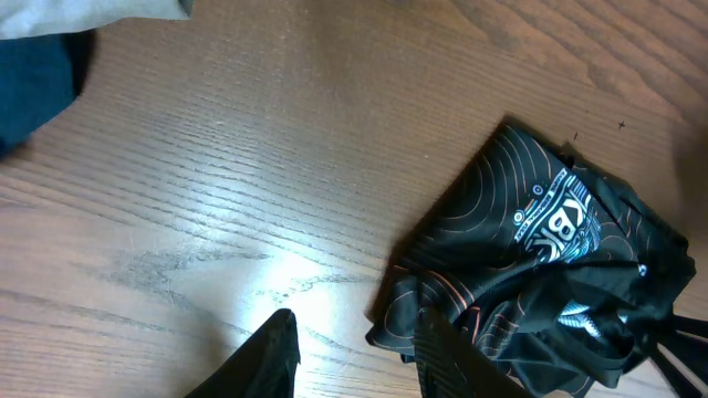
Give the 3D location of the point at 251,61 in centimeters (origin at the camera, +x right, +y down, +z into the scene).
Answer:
(-6.3, -8.3, 21.4)

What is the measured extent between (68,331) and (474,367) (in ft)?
0.98

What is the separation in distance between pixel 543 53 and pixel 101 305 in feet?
1.15

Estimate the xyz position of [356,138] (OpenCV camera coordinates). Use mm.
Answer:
(0, -41, 240)

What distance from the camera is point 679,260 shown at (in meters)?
0.30

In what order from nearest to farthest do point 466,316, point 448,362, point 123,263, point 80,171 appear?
point 448,362 < point 80,171 < point 123,263 < point 466,316

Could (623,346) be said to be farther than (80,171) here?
Yes

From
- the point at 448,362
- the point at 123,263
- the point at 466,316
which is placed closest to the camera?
the point at 448,362

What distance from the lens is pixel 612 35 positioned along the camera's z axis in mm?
245

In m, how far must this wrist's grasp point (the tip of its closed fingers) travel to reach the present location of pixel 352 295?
0.19

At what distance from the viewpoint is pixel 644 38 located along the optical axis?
25.0 centimetres

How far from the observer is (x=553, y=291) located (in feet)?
0.89

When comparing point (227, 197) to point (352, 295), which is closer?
point (227, 197)

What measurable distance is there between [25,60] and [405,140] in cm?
20.7

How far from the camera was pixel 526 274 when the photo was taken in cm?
26.9

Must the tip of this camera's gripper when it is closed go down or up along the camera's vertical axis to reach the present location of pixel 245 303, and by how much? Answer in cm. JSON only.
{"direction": "down", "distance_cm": 4.3}

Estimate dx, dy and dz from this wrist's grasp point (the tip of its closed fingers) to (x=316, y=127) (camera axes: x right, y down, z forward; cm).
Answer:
(-2.5, -8.0, 13.8)

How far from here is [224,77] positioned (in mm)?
215

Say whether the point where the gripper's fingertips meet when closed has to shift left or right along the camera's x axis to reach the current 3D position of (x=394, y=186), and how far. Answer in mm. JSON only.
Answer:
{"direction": "right", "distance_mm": 28}

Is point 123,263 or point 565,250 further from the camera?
point 565,250

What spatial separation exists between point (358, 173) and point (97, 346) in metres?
0.23

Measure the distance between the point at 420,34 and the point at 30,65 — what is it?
208 millimetres

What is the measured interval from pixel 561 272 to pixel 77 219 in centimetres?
34.0

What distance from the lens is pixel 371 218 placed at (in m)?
0.26

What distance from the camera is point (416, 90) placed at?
236 millimetres

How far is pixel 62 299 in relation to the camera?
0.797ft

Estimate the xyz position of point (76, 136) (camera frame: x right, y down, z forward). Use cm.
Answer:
(-16.7, -3.8, 21.2)
